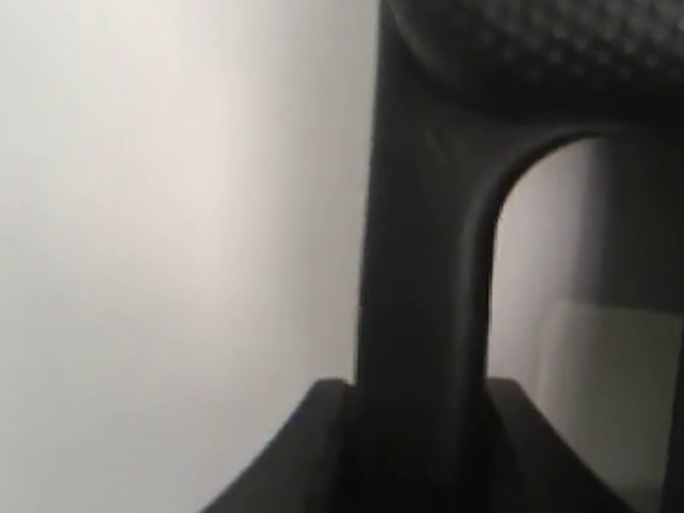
Seen from the camera, the surface at (x=80, y=141) lies at a depth of 0.135 m.
Looking through the camera, the surface at (x=476, y=161) is about 0.092 m away.
A string stretched from the surface at (x=520, y=56) to the surface at (x=231, y=421) would measure 0.085 m.
The surface at (x=380, y=194) has a depth from the camera of 0.097 m.
Looking through the camera, the surface at (x=17, y=15) is about 0.133 m away.
The segment joining the surface at (x=476, y=161) and the surface at (x=380, y=194) has a length of 0.011 m.
